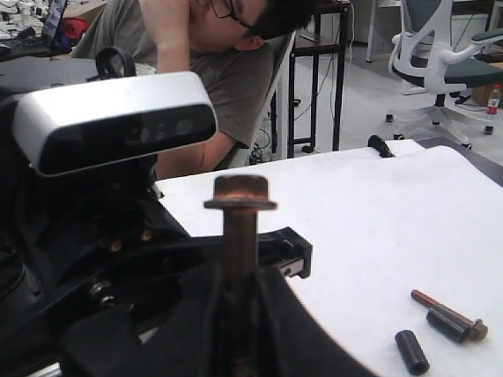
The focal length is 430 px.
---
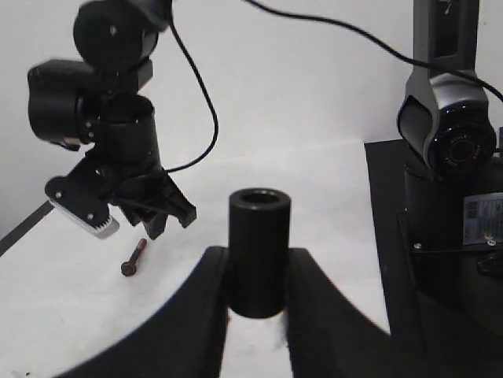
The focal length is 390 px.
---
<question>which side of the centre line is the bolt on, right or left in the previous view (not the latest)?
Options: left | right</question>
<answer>right</answer>
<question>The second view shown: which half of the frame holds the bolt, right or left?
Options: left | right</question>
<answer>left</answer>
